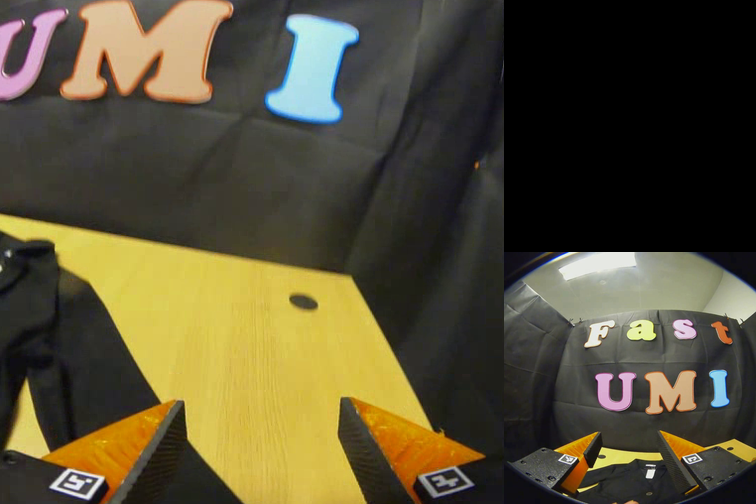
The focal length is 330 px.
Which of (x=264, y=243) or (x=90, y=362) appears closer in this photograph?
(x=90, y=362)

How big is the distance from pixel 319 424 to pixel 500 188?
74.2 centimetres

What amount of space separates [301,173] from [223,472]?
662 mm

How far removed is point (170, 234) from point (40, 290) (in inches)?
15.38

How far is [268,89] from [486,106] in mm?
560

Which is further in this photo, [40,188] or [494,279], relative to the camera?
[40,188]

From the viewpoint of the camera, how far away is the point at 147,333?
42.8 cm

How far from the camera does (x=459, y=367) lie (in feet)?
2.182

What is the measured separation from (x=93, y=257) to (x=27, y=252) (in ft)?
0.486

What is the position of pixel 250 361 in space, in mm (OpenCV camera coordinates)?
(-2, 164, 412)

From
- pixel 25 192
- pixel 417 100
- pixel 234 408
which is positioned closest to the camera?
pixel 234 408

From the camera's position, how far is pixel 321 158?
69.8 centimetres

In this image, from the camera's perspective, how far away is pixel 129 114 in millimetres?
656

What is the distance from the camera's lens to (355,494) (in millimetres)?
222

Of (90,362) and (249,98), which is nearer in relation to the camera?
(90,362)

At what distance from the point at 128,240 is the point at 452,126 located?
0.844m

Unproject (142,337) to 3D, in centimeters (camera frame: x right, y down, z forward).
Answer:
(-15.2, 13.1, 41.8)

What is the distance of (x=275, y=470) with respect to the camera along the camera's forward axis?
0.814 ft

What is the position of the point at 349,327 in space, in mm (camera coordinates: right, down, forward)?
(173, 148, 542)

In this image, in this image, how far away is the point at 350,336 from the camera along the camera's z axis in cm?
51.2

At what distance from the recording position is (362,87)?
61.9 centimetres

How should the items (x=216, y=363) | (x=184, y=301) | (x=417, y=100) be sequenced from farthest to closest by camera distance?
(x=417, y=100) → (x=184, y=301) → (x=216, y=363)

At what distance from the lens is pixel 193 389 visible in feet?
1.128
